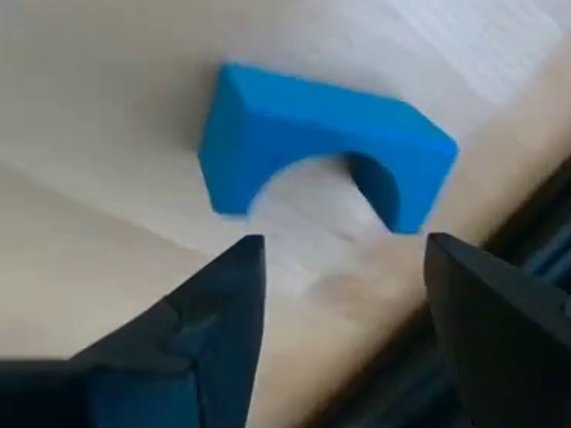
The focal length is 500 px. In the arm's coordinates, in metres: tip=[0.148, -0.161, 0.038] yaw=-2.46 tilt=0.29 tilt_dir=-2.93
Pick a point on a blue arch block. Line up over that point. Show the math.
Blue arch block: pixel (319, 143)
Going straight down, the gripper lands at: (285, 161)
Offset right in the image ~ 0.002 m
Offset up in the image ~ 0.018 m
Image right, in the arm's axes = (cos(yaw), sin(yaw)) = (cos(-2.46), sin(-2.46)) = (-0.777, -0.630)
Image up, in the arm's axes = (-sin(yaw), cos(yaw)) = (0.630, -0.777)
Move = offset right * image right + offset up * image up = 0.002 * (-0.777, -0.630) + 0.018 * (0.630, -0.777) = (0.010, -0.015) m
Target = tip + move = (0.148, -0.161) + (0.010, -0.015) = (0.158, -0.176) m
Length of the move = sqrt(0.010**2 + (-0.015)**2) = 0.018 m
Lined up before the move (within 0.02 m)? 0.018 < 0.02, so yes
